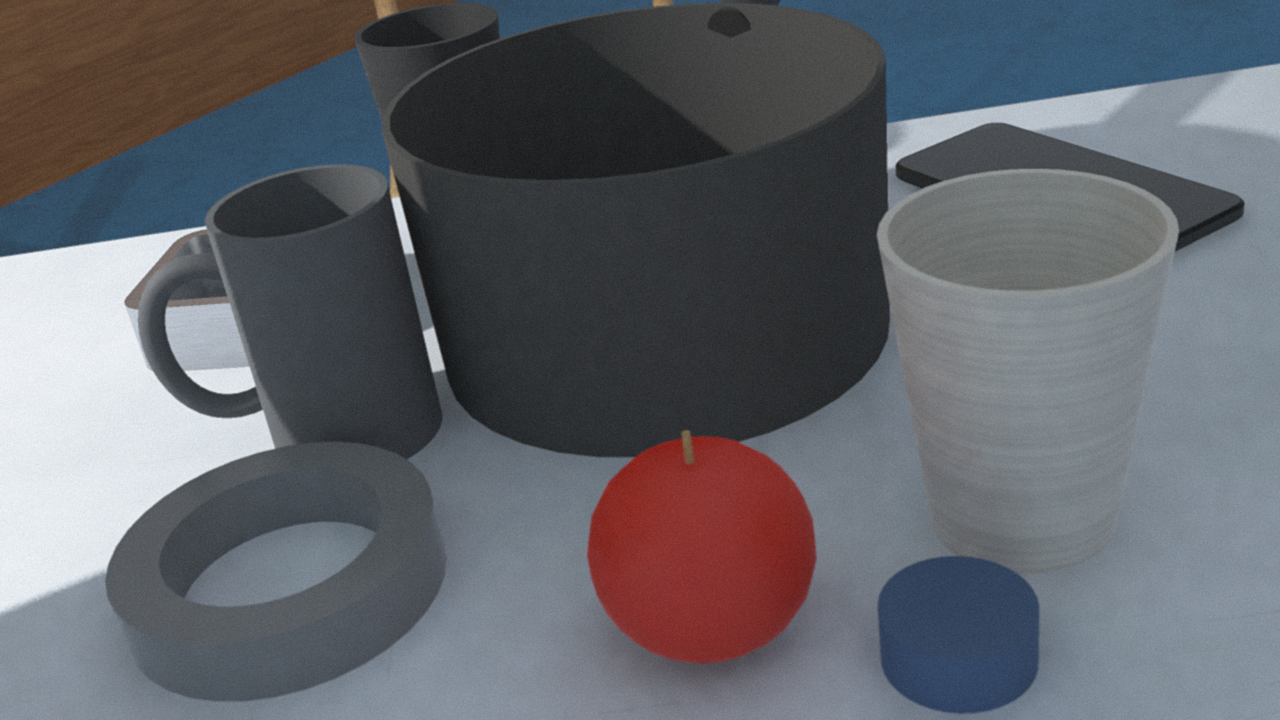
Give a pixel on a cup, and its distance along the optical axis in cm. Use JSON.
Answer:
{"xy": [1028, 360], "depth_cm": 39.8}

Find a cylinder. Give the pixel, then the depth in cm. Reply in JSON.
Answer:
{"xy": [959, 634], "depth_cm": 40.0}

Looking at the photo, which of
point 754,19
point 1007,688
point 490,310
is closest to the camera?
point 1007,688

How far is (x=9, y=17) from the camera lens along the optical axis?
3.156 metres

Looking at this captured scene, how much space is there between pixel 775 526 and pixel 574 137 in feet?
1.024

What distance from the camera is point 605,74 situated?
0.657m

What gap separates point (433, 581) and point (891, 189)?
35.0 centimetres

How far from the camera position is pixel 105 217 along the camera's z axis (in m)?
3.092

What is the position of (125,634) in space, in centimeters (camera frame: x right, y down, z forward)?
(-16.7, 8.9, 45.8)

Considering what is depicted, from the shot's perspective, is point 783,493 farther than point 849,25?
No

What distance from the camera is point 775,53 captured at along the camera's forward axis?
0.631 m

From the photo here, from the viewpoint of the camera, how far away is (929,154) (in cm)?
72.7

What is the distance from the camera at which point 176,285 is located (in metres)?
0.528

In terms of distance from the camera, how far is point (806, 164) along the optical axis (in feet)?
1.623

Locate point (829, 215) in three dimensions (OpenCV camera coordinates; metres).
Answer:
(0.069, -0.052, 0.512)

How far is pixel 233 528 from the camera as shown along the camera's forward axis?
516 millimetres

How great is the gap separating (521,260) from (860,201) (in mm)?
129

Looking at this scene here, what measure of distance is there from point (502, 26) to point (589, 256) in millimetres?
3614

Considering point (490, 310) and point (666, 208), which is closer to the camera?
point (666, 208)
